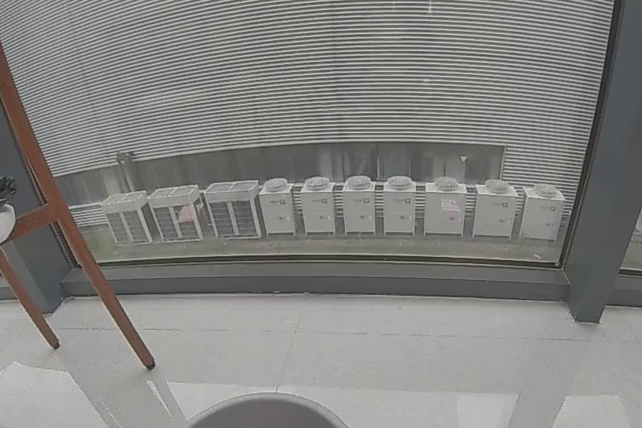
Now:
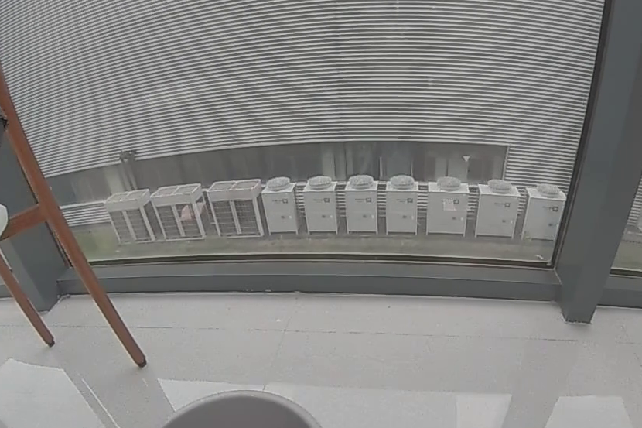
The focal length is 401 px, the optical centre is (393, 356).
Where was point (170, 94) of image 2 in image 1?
[174, 94]
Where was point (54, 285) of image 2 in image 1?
[57, 288]
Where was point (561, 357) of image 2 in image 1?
[568, 356]
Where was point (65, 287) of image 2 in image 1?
[69, 289]
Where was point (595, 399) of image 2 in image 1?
[602, 398]
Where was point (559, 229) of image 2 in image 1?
[565, 230]
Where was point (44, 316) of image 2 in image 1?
[49, 319]
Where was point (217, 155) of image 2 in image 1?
[216, 156]
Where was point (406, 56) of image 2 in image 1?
[414, 57]
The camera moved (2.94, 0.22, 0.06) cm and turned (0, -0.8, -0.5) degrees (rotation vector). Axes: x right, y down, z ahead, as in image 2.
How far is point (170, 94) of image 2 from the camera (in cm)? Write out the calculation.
Match in image 1: (174, 94)
Lens distortion: too large to triangulate
Depth by eye ≈ 71.1 cm
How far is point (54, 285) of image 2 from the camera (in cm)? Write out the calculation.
Match in image 1: (57, 288)
Lens distortion: too large to triangulate
Depth by eye ≈ 94.5 cm
